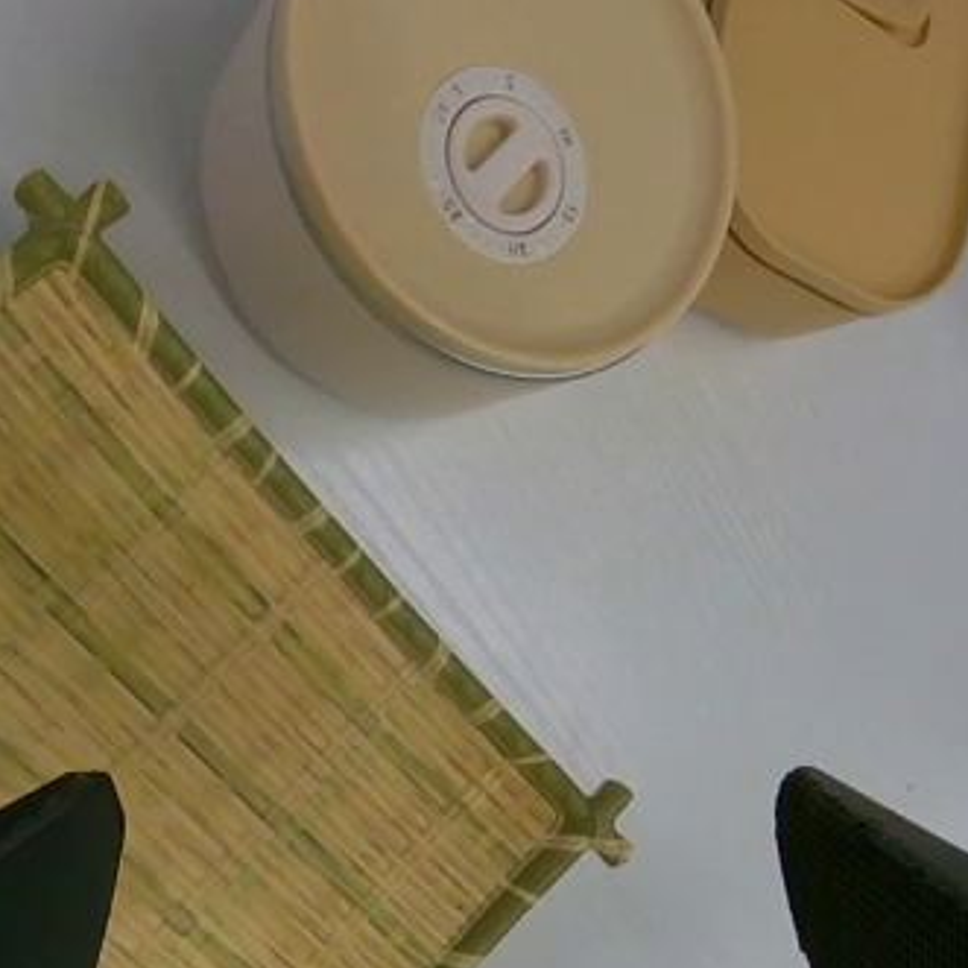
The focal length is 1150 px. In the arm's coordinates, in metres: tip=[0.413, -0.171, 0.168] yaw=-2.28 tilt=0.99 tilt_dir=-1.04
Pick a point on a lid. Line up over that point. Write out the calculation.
Lid: at (504, 124)
Going straight down, the gripper lands at: (179, 757)
Error right in the picture ≈ 0.055 m
Error up in the picture ≈ 0.140 m
Picture right, in the arm's axes = (cos(yaw), sin(yaw)) = (cos(-2.28), sin(-2.28)) = (-0.651, -0.759)
Picture up, in the arm's axes = (-sin(yaw), cos(yaw)) = (0.759, -0.651)
Move = error right * picture right + error up * picture up = 0.055 * (-0.651, -0.759) + 0.140 * (0.759, -0.651) = (0.070, -0.133) m
New position = tip + move = (0.413, -0.171) + (0.070, -0.133) = (0.483, -0.304) m
Distance to move = sqrt(0.070^2 + (-0.133)^2) = 0.150 m
Lined up before the move (within 0.02 m)? 0.150 >= 0.02, so no
